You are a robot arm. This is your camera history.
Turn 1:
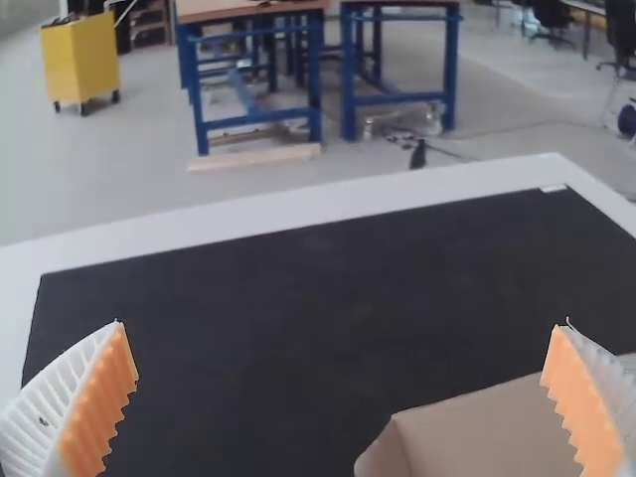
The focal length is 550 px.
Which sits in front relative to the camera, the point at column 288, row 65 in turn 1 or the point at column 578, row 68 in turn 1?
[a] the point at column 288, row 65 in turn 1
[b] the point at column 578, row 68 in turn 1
a

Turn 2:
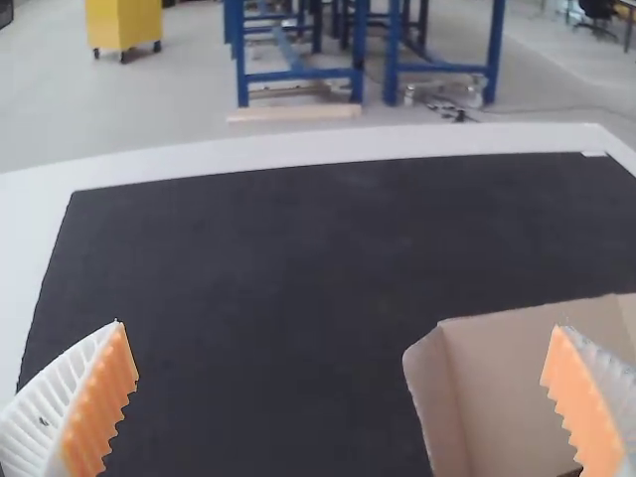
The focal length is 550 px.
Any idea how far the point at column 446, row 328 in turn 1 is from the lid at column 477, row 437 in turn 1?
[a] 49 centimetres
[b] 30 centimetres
b

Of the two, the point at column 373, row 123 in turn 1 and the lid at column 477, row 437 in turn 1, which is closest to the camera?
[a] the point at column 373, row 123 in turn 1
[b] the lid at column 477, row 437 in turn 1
b

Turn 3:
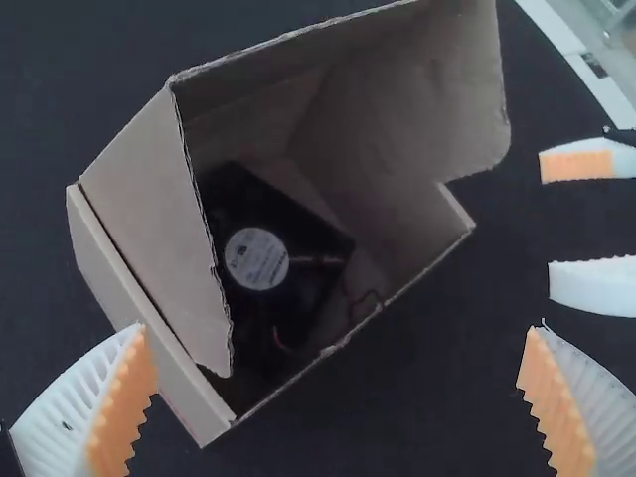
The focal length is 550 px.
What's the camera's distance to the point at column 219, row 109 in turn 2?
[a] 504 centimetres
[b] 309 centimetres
b

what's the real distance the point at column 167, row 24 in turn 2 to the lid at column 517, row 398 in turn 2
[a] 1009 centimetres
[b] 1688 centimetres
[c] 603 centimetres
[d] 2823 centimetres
c

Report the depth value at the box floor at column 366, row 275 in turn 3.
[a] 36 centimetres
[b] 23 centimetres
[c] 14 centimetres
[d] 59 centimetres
a

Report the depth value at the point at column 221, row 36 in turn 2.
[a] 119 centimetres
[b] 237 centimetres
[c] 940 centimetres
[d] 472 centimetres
d

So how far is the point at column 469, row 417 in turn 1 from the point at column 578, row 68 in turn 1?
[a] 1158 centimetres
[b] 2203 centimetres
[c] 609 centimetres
c

